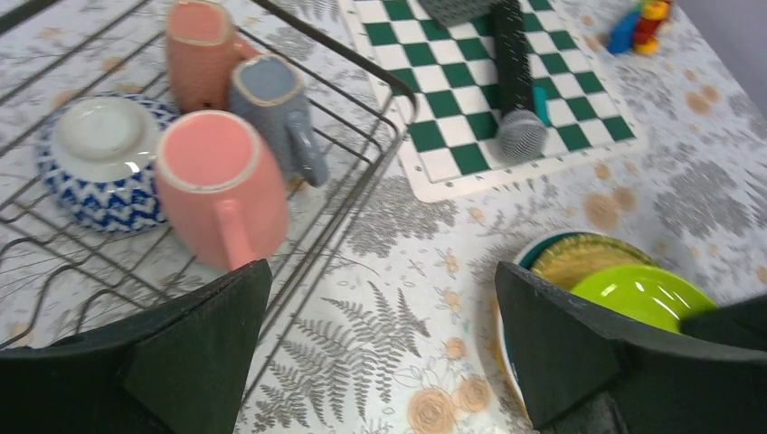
Prompt: Pushing the dish rack at (97, 276) from its right side in the image, would it travel toward the edge or the middle of the photo?
Response: The edge

Prompt: If the robot grabbed at the view's centre and missed the grey-blue ceramic mug at (267, 99), on which side of the grey-blue ceramic mug at (267, 99) did that attempt land, left or right?
Response: Right

Prompt: Suppose the blue-and-white patterned bowl at (99, 135) moved straight down the image without any sideways drift. Would it end up in the right half of the frame?
Response: No

